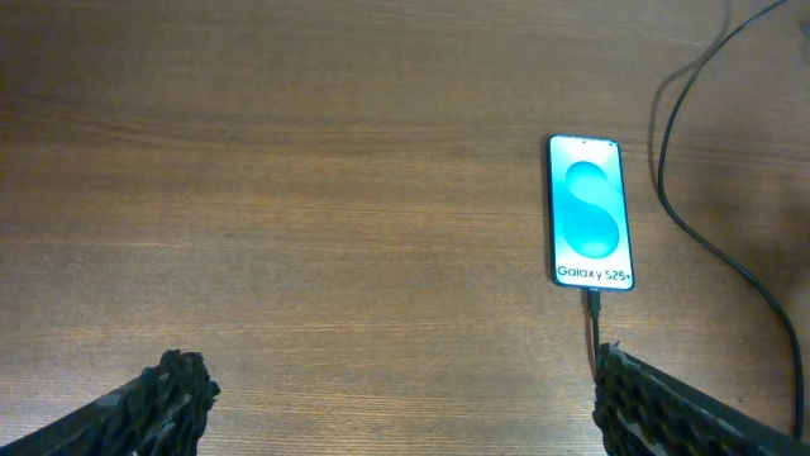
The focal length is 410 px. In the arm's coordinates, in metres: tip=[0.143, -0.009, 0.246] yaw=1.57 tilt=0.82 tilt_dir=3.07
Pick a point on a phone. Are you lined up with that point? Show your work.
Phone: at (591, 255)
Where the gripper would land if lowered straight down: (378, 379)
Error right in the picture ≈ 0.192 m
Error up in the picture ≈ 0.110 m
Picture right, in the arm's axes = (cos(yaw), sin(yaw)) = (cos(1.57), sin(1.57)) = (0.001, 1.000)
Picture up, in the arm's axes = (-sin(yaw), cos(yaw)) = (-1.000, 0.001)
Move = error right * picture right + error up * picture up = 0.192 * (0.001, 1.000) + 0.110 * (-1.000, 0.001) = (-0.110, 0.192) m
Target = tip + move = (0.143, -0.009) + (-0.110, 0.192) = (0.033, 0.183) m
Length of the move = sqrt((-0.110)^2 + 0.192^2) = 0.221 m
Lined up (within 0.02 m)? 0.221 >= 0.02, so no
